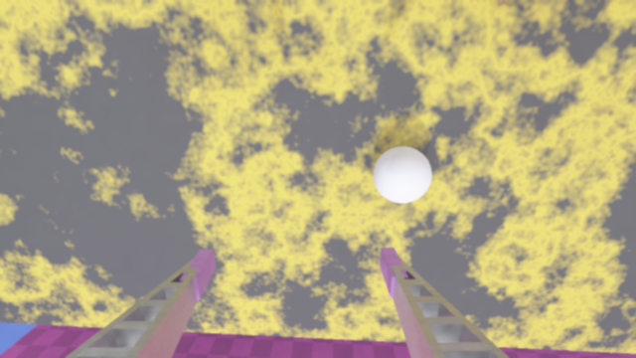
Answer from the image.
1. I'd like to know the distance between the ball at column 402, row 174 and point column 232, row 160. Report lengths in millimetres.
186 millimetres.
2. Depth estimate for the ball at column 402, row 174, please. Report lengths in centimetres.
26.5 centimetres.
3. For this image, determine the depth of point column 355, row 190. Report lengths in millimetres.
330 millimetres.
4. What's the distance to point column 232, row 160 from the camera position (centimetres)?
32.7 centimetres.
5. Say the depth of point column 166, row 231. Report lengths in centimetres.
35.9 centimetres.
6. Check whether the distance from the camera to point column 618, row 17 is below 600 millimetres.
Yep.
